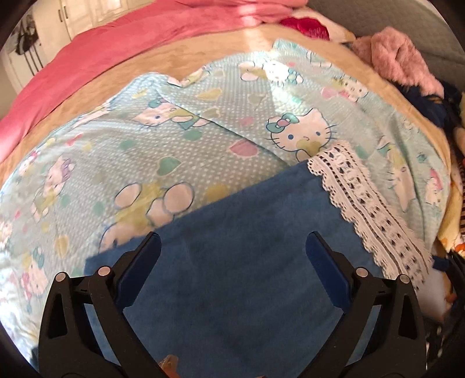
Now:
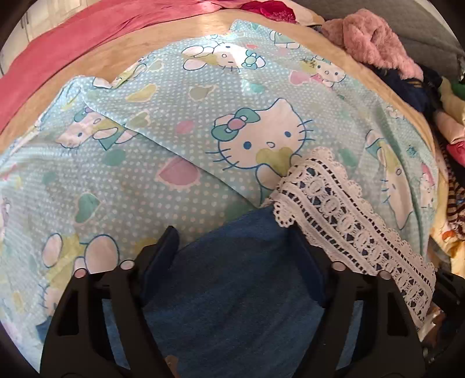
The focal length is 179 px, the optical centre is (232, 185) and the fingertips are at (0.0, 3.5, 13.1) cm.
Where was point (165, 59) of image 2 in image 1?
[225, 69]
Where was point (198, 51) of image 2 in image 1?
[250, 66]
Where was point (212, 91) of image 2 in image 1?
[264, 99]
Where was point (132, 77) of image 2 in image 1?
[199, 80]
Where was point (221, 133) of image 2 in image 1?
[273, 127]
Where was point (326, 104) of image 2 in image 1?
[348, 114]
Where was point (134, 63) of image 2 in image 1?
[198, 69]
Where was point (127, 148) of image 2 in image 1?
[203, 130]
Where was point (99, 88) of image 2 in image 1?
[171, 85]
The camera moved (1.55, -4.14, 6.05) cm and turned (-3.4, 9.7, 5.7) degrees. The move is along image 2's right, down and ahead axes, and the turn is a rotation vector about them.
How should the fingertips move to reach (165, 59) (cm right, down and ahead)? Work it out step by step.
Match in image 1: (225, 69)
Lens distortion: too large to triangulate
Estimated depth ≈ 19.5 cm
Right of the camera ≈ -9.4 cm
Down from the camera ≈ -17.9 cm
From the fingertips = (right, down, depth) − fingertips = (-9.4, -17.9, 19.5) − (0.0, 3.5, 13.1) = (-9.4, -21.4, 6.4) cm
Between the fingers? no
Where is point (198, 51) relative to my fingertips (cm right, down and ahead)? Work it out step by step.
Match in image 1: (250, 66)
Lens distortion: too large to triangulate
Estimated depth ≈ 21.1 cm
Right of the camera ≈ -5.1 cm
Down from the camera ≈ -20.2 cm
From the fingertips = (right, down, depth) − fingertips = (-5.1, -20.2, 21.1) − (0.0, 3.5, 13.1) = (-5.1, -23.7, 8.0) cm
Between the fingers? no
